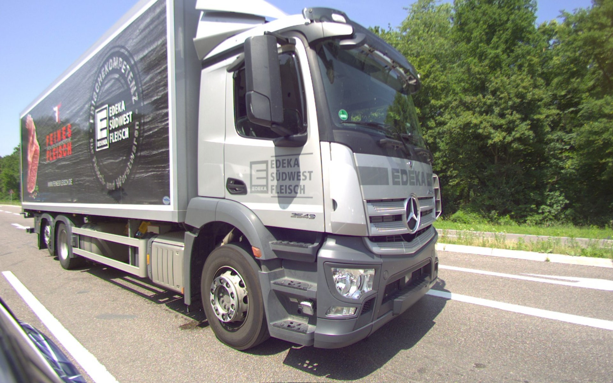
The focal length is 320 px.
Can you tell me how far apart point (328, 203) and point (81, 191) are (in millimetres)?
4730

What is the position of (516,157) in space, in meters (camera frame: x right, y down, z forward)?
(14.39, -2.16, 21.32)

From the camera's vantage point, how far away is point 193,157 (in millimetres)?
3516

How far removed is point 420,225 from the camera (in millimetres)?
2971

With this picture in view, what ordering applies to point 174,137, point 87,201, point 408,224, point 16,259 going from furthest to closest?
point 16,259 → point 87,201 → point 174,137 → point 408,224

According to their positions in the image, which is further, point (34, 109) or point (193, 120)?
point (34, 109)

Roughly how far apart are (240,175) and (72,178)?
4.63 meters

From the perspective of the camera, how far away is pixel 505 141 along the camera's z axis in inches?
724

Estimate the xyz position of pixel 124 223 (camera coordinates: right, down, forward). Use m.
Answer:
(-3.25, 0.60, 5.86)

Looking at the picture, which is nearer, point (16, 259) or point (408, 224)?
point (408, 224)

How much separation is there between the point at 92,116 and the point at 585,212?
27547 millimetres

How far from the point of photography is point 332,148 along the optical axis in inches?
93.9

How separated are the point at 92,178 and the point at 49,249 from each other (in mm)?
3960

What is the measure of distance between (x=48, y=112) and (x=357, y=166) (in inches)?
309

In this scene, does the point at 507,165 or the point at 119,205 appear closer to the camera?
the point at 119,205

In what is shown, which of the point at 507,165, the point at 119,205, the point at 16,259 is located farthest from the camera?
the point at 507,165

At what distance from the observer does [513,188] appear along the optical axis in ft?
66.9

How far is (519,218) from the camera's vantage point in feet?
67.8

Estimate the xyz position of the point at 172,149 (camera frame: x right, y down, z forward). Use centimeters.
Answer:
(-140, -43, 345)

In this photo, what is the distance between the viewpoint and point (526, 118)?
62.7 ft

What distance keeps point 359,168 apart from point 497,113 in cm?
2081

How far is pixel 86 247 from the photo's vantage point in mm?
5716

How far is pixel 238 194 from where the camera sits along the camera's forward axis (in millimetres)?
2985
